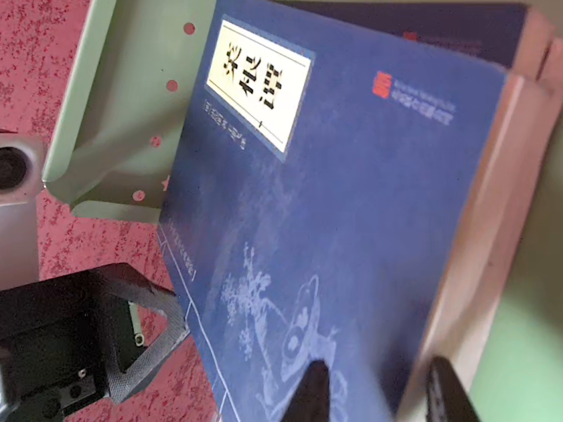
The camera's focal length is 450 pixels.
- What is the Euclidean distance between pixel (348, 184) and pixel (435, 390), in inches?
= 1.9
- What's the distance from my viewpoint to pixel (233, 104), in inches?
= 7.5
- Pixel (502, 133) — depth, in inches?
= 3.0
